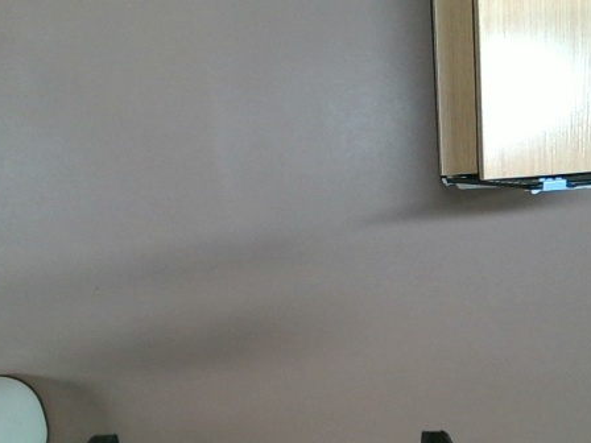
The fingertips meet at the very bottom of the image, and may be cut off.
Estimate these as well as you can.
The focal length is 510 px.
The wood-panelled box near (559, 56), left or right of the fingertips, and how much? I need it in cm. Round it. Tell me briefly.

Around 22 centimeters to the right.

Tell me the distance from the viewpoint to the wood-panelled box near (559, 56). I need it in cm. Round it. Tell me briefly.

Maybe 42 centimeters.

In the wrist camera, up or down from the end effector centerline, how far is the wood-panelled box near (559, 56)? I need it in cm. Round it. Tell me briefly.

18 centimeters up relative to the gripper axis.

